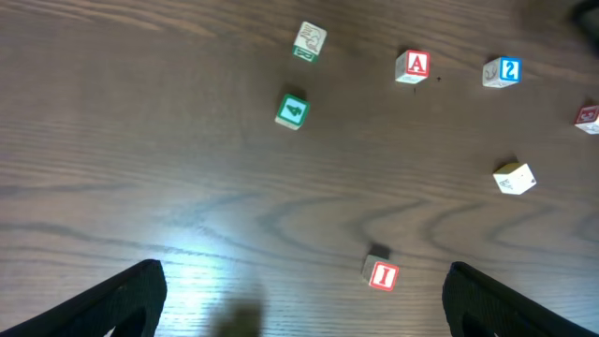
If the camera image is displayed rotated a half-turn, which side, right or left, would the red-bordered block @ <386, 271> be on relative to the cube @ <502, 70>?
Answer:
right
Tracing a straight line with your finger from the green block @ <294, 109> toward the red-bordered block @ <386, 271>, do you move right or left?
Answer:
right
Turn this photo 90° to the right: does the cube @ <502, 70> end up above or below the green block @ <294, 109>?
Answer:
below
